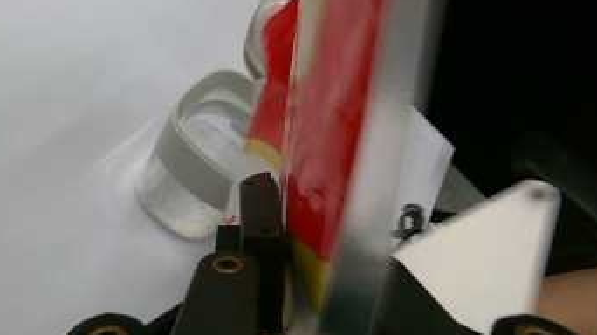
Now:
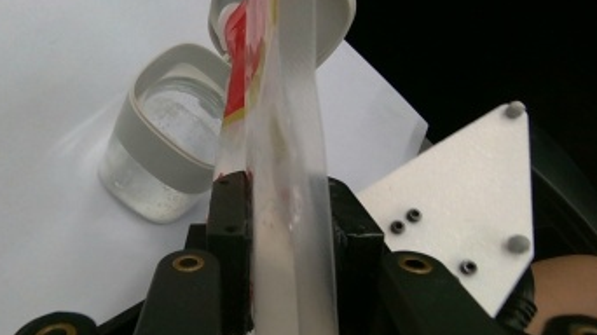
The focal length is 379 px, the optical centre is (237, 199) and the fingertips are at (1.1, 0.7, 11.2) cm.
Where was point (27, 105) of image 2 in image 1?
[71, 127]
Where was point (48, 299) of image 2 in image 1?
[87, 310]
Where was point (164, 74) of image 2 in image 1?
[203, 97]
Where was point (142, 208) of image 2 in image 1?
[176, 225]
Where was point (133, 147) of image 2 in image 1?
[172, 163]
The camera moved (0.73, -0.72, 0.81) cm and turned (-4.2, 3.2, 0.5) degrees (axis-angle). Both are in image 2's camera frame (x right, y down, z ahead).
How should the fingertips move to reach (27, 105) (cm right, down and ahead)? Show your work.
In image 1: (71, 127)
Lens distortion: small, but the point shifts too little to triangulate reliably
Depth ≈ 27.1 cm
Right of the camera ≈ -15.2 cm
Down from the camera ≈ -6.8 cm
Offset = (right, down, depth) − fingertips = (-15.2, -6.8, 27.1) − (1.1, 0.7, 11.2) = (-16.3, -7.5, 15.9) cm
Between the fingers? no
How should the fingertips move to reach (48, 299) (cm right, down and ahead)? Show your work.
In image 1: (87, 310)
Lens distortion: small
Without the rotation = (87, 310) rotated by (4.2, -3.2, -0.5) degrees = (66, 284)
Disparity in x = 66 − 48 = 18 px
Pixels from centre = 66 − 237 = -171 px
Depth = (focal length × move right − pixels from centre × move ahead) ÷ disparity = (379 × 0.73 − (-171) × 0.81) ÷ 18 = (276.67 − (-138.51)) ÷ 18 = 415.18 ÷ 18 = 23.1 cm
Right of the camera = (x − centre x) × depth ÷ focal length = (48 − 237) × 23.1 ÷ 379 = -11.5 cm
Down from the camera = (y − centre y) × depth ÷ focal length = (299 − 199) × 23.1 ÷ 379 = 6.1 cm
Offset = (right, down, depth) − fingertips = (-11.5, 6.1, 23.1) − (1.1, 0.7, 11.2) = (-12.6, 5.4, 11.9) cm
Between the fingers? no
